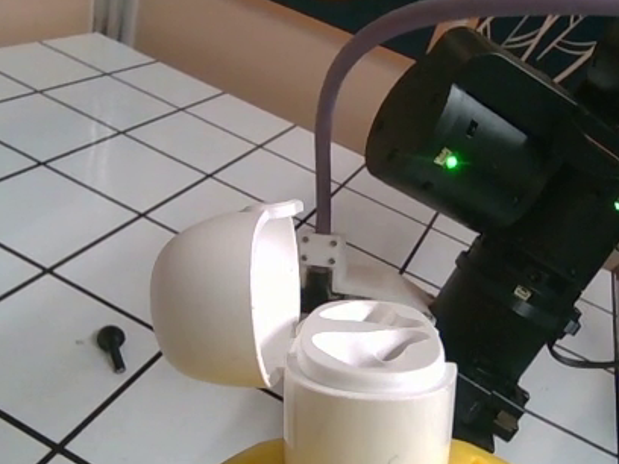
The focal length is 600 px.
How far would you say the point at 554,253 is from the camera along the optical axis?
0.259 metres

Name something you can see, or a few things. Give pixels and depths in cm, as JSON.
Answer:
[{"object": "white charging case", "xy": [364, 426], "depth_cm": 6.4}, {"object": "black earbud", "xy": [109, 344], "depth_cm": 35.7}]

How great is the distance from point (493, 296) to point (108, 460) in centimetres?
20.7

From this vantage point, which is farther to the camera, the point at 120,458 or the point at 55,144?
the point at 55,144

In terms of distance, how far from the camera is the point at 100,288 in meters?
0.406

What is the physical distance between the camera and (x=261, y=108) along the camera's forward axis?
0.809 metres

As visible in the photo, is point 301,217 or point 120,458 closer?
point 120,458

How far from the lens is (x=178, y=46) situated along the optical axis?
822mm

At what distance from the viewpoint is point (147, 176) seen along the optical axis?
21.31 inches

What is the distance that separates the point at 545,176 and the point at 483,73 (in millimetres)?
52

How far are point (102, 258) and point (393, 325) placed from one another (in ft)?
1.257

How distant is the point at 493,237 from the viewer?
0.913ft

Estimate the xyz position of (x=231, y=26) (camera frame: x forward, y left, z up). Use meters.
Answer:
(0.784, 0.099, 0.261)

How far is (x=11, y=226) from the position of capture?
433 mm

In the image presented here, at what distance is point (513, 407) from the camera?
0.254 metres

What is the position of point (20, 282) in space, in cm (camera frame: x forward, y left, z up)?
(39.0, 18.3, -3.3)

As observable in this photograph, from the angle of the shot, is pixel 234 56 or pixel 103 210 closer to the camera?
pixel 103 210

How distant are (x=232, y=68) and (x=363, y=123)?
18.9cm
